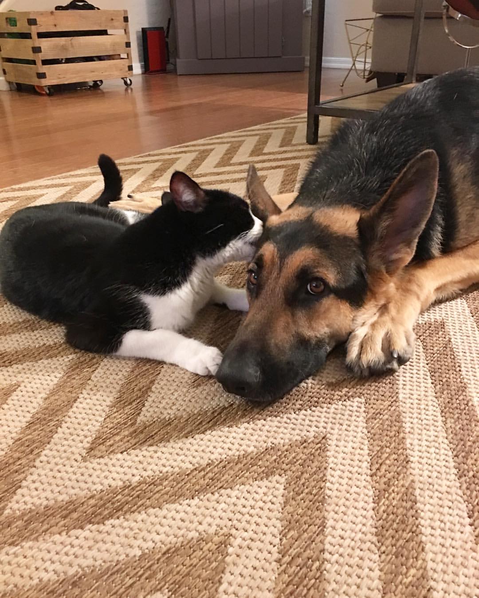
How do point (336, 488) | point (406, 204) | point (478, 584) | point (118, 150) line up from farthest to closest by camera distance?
point (118, 150)
point (406, 204)
point (336, 488)
point (478, 584)

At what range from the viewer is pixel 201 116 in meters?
4.45

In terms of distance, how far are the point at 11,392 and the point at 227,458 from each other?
558 mm

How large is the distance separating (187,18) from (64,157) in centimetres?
465

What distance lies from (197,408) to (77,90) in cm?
588

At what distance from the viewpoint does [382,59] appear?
15.3 ft

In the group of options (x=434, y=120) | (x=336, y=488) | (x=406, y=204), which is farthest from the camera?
(x=434, y=120)

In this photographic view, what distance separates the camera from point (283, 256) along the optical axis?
45.5 inches

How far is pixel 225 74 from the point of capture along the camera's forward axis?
7258 millimetres

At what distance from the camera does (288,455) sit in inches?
38.7

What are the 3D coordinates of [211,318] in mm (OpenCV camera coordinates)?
(-82, 57, 1508)

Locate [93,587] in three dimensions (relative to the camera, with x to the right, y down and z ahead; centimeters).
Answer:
(-21, 42, 75)

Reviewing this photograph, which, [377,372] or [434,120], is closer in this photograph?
[377,372]

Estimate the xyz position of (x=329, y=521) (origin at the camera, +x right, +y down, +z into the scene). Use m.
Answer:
(0.15, 0.36, 0.84)

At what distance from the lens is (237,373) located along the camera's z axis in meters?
1.04

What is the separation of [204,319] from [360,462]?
26.7 inches

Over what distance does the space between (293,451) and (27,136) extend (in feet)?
11.7

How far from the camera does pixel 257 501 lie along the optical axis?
0.89 m

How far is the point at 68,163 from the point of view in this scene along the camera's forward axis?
306 cm

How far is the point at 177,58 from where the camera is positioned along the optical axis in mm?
7211

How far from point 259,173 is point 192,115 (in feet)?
6.60

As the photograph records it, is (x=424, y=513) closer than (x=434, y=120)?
Yes

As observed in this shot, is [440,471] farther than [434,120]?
No
